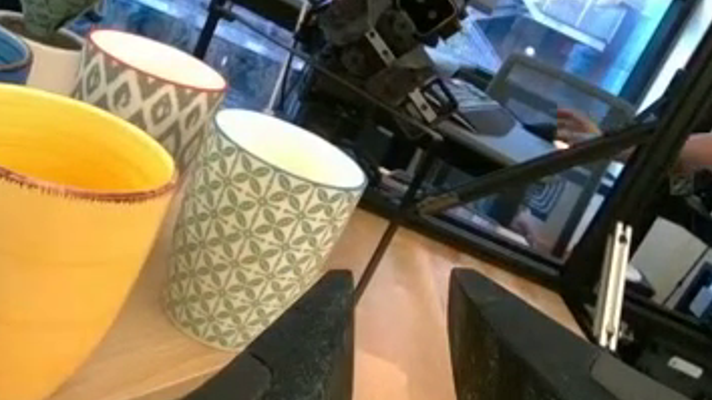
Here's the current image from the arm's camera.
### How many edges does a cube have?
A cube has twelve edges.

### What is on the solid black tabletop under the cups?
The tabletop under the cups isn't black; it is a light wood color.

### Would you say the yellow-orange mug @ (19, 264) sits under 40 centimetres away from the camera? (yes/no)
Yes.

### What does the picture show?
A black two-fingered gripper is over a light wooden surface beside several colorful cups, with a black frame and dark equipment behind.

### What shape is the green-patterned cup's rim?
Round

